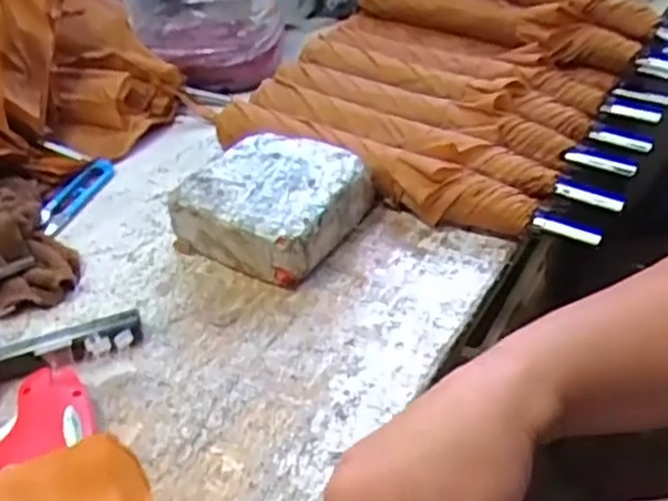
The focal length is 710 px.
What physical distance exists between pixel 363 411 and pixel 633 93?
0.445m

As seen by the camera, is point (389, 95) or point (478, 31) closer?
point (389, 95)

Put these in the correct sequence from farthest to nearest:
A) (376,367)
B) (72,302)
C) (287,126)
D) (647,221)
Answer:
1. (647,221)
2. (287,126)
3. (72,302)
4. (376,367)

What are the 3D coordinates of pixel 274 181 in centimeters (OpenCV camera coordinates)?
(-4.5, -5.2, 53.1)

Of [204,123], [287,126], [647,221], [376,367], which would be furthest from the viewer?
[647,221]

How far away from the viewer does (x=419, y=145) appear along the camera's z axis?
604 mm

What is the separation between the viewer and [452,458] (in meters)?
0.267

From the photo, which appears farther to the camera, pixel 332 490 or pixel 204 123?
pixel 204 123

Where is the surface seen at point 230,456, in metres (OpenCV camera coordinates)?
(-0.060, 0.119, 0.413)

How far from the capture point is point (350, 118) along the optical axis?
0.624 metres

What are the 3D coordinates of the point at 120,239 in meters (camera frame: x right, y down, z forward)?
(-0.173, -0.009, 0.575)

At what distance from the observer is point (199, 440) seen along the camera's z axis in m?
0.422

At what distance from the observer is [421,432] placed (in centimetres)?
27.3

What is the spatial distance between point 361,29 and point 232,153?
0.860 ft

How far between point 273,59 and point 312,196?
0.305 meters

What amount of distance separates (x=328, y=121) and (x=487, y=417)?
1.299 ft

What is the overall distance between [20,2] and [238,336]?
37.5 cm

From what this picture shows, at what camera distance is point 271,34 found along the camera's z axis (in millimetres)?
761

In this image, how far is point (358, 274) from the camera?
527 millimetres

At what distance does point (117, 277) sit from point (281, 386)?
0.174 meters

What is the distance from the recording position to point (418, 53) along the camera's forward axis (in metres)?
0.699

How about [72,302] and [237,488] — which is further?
[72,302]

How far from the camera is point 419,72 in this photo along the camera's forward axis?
2.187 feet
